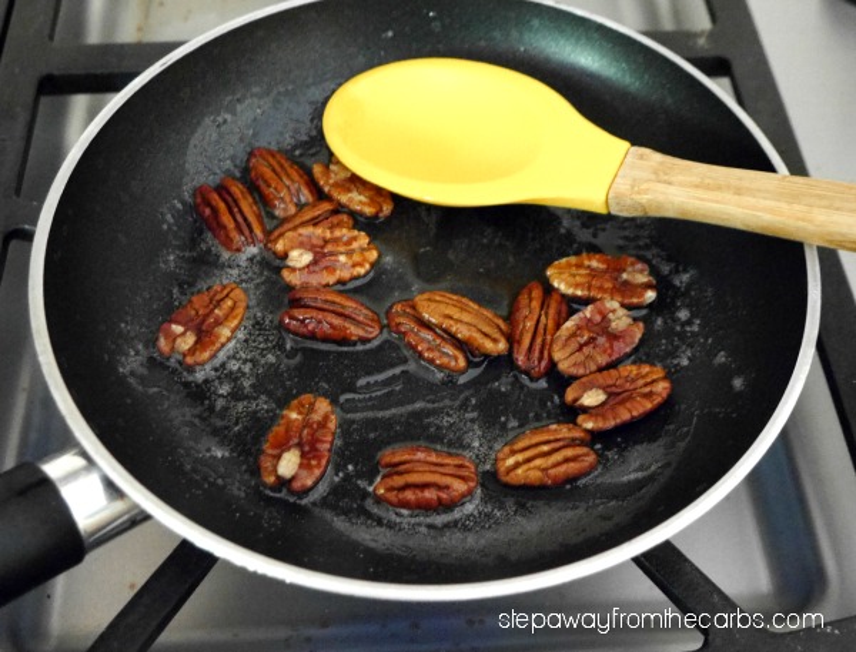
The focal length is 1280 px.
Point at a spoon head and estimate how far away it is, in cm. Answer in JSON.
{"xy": [471, 136], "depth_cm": 38.5}
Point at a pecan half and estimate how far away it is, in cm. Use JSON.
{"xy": [604, 278], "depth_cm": 36.8}
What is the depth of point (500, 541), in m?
0.327
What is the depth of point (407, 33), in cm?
40.8
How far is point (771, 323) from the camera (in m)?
0.348
